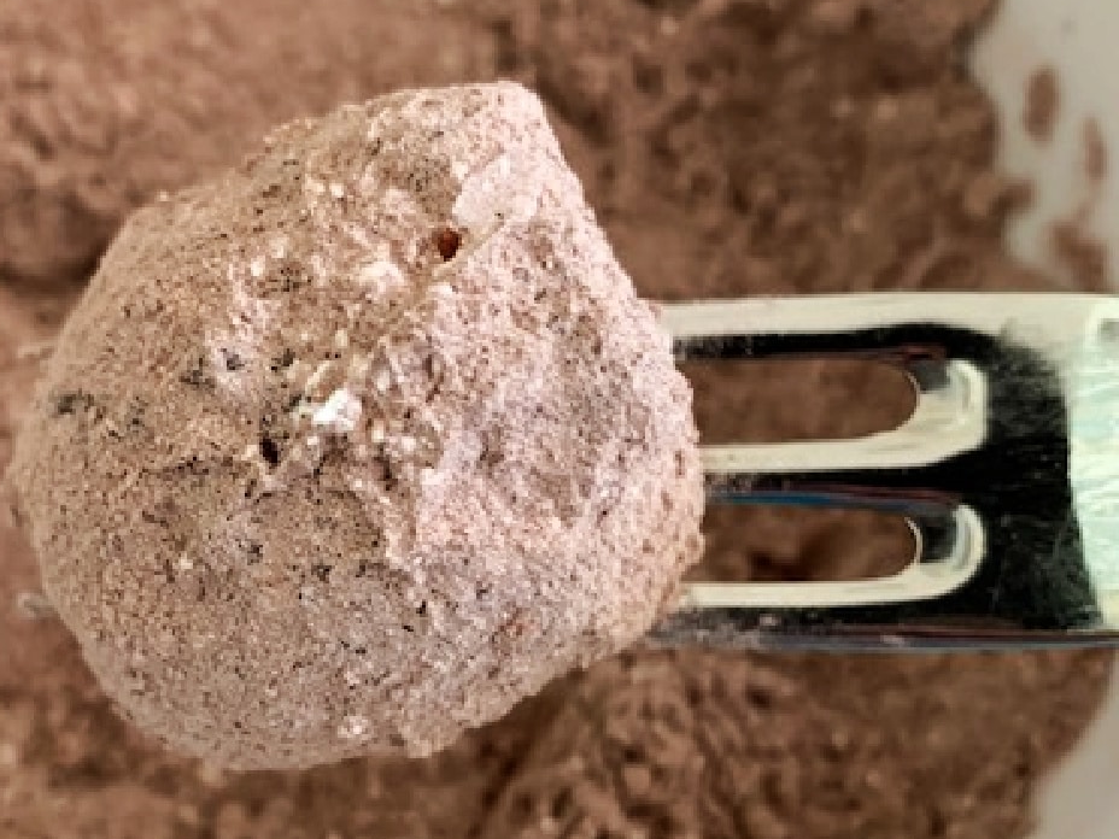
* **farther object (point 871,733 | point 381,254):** point 871,733
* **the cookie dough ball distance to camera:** 4.8 inches
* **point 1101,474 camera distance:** 5.5 inches
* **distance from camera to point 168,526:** 5.0 inches
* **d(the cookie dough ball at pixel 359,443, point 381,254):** 0.3 inches
